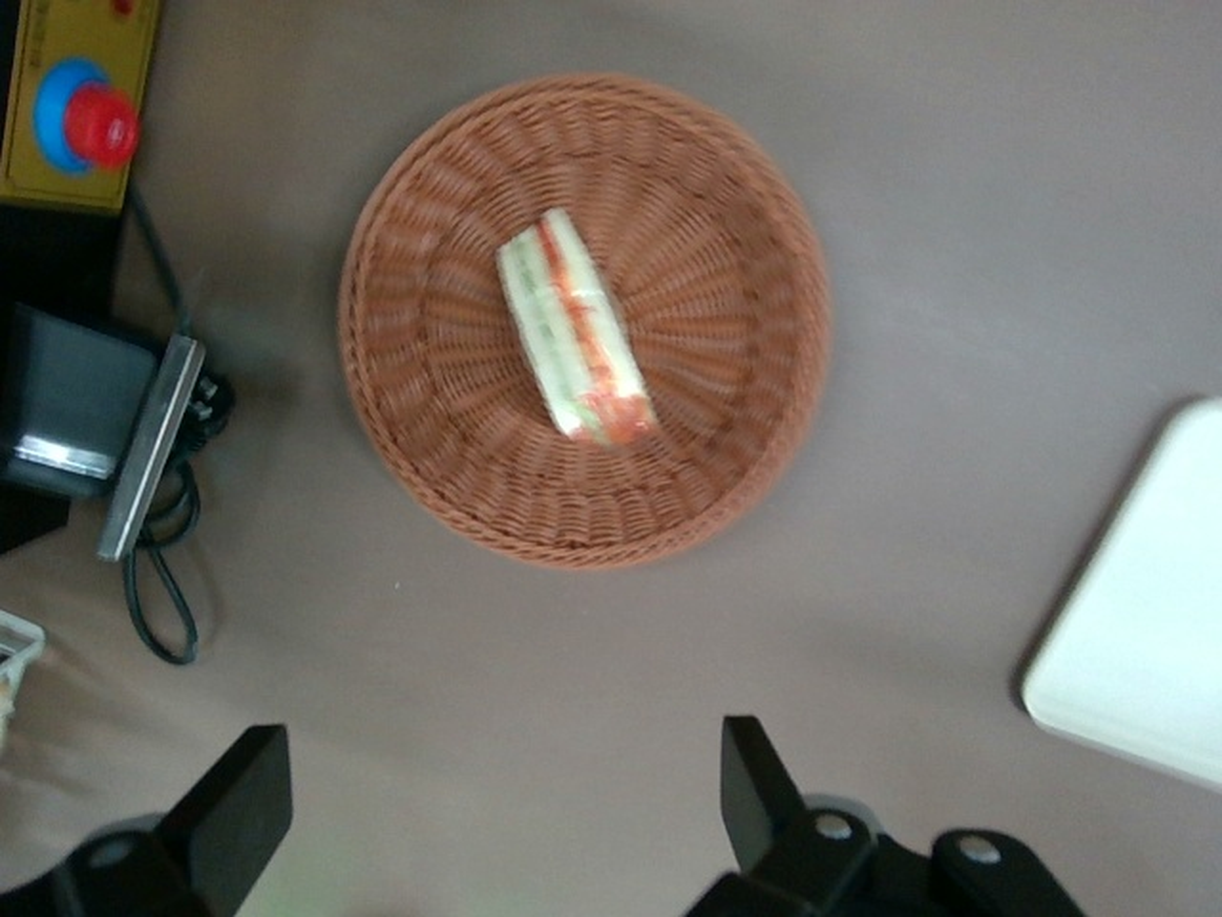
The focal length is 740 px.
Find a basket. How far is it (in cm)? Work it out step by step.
Location: (757, 438)
Opposite edges: (338, 322), (829, 322)
Size in pixels = 829 - 338 = 491 px
Actual size ~ 29.7 cm
Depth = focal length * actual size / size in pixels = 740 * 29.7 / 491 = 44.8 cm
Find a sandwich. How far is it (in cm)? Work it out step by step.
Location: (571, 331)
Opposite edges: (525, 351), (617, 314)
Size in pixels = sqrt((617 - 525)**2 + (351 - 314)**2) = 99 px
Actual size ~ 5.6 cm
Depth = focal length * actual size / size in pixels = 740 * 5.6 / 99 = 41.9 cm
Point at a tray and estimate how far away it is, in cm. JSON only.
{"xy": [1146, 631], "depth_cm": 54.6}
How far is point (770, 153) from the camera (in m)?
0.47
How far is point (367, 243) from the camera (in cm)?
43.5
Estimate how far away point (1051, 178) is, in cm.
47.0
